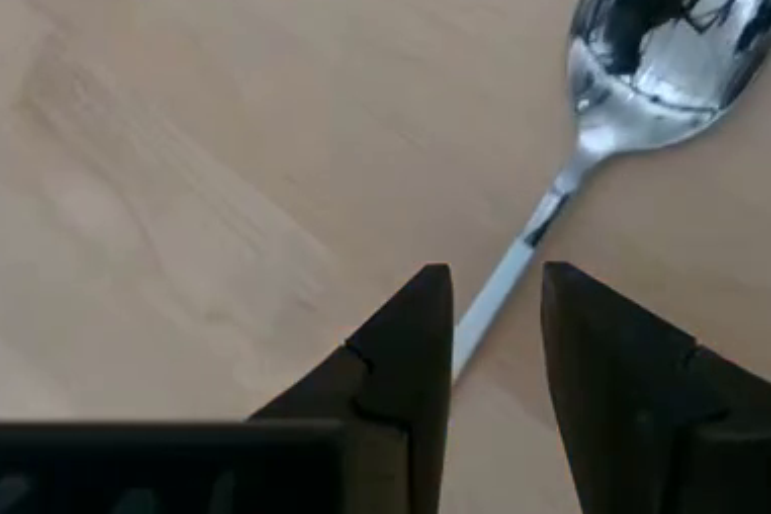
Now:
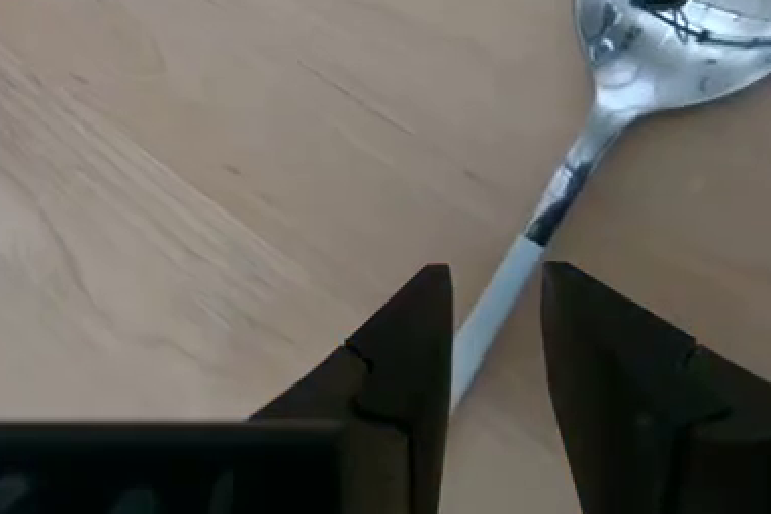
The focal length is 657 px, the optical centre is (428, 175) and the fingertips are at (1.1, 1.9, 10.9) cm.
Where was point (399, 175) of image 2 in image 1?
[421, 186]
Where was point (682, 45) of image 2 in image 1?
[640, 104]
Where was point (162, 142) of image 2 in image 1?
[234, 154]
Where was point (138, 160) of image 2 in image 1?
[213, 168]
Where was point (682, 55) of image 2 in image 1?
[640, 111]
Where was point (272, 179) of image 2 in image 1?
[320, 186]
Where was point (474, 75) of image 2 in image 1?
[484, 113]
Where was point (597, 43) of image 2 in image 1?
[580, 99]
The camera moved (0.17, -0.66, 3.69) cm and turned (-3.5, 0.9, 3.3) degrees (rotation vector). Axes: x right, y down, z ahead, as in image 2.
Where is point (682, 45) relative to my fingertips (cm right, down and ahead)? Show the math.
Match in image 1: (640, 104)
Lens distortion: small
With the camera's turn undone = (640, 104) rotated by (3.5, -0.9, -3.3) degrees = (625, 52)
Disparity in x = 625 − 682 = -57 px
Pixels from centre = 625 − 428 = 197 px
Depth = (focal length × move right − pixels from centre × move ahead) ÷ disparity = (657 × 0.17 − 197 × 3.69) ÷ (-57) = (111.69 − 726.93) ÷ (-57) = -615.24 ÷ (-57) = 10.8 cm
Right of the camera = (x − centre x) × depth ÷ focal length = (682 − 428) × 10.8 ÷ 657 = 4.2 cm
Down from the camera = (y − centre y) × depth ÷ focal length = (45 − 175) × 10.8 ÷ 657 = -2.1 cm
Offset = (right, down, depth) − fingertips = (4.2, -2.1, 10.8) − (1.1, 1.9, 10.9) = (3.1, -4.0, -0.1) cm
Between the fingers? no
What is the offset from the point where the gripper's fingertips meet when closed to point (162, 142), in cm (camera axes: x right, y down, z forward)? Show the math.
Match in image 1: (234, 154)
Lens distortion: small
With the camera's turn undone = (234, 154) rotated by (3.5, -0.9, -3.3) degrees = (220, 125)
Disparity in x = 220 − 162 = 58 px
Pixels from centre = 220 − 428 = -208 px
Depth = (focal length × move right − pixels from centre × move ahead) ÷ disparity = (657 × 0.17 − (-208) × 3.69) ÷ 58 = (111.69 − (-767.52)) ÷ 58 = 879.21 ÷ 58 = 15.2 cm
Right of the camera = (x − centre x) × depth ÷ focal length = (162 − 428) × 15.2 ÷ 657 = -6.2 cm
Down from the camera = (y − centre y) × depth ÷ focal length = (142 − 175) × 15.2 ÷ 657 = -0.8 cm
Offset = (right, down, depth) − fingertips = (-6.2, -0.8, 15.2) − (1.1, 1.9, 10.9) = (-7.3, -2.7, 4.3) cm
Between the fingers? no
